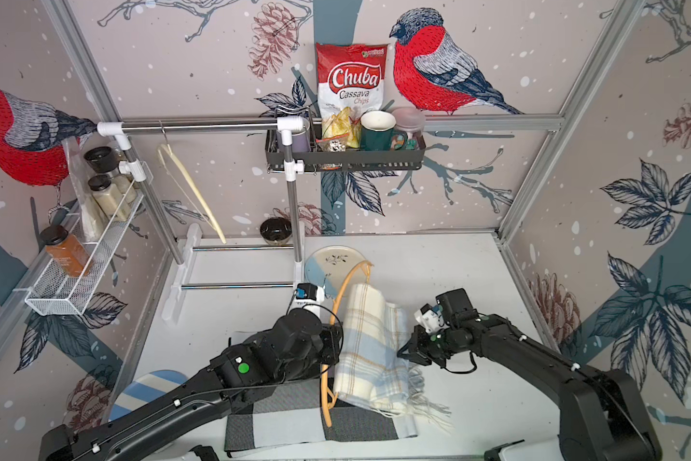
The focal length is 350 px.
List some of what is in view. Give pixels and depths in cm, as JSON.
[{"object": "pink lidded jar", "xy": [410, 120], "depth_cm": 85.8}, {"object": "purple cup", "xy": [301, 141], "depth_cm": 83.3}, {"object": "dark green mug", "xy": [380, 131], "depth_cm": 82.1}, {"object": "orange spice bottle", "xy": [69, 251], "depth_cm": 68.0}, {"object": "small snack packet", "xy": [332, 143], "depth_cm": 85.9}, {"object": "clear plastic bag", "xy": [95, 228], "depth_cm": 72.4}]
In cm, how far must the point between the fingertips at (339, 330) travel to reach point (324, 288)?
11.4
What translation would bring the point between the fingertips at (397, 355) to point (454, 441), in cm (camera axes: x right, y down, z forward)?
11.9, 18.5, -5.4
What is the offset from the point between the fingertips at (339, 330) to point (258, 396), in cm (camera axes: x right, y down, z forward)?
-12.9, 5.5, -21.2
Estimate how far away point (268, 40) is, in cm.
83.1
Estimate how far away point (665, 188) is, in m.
0.691
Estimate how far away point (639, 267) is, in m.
0.752
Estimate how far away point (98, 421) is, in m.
0.874
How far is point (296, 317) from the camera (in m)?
0.527
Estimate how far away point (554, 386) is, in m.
0.490
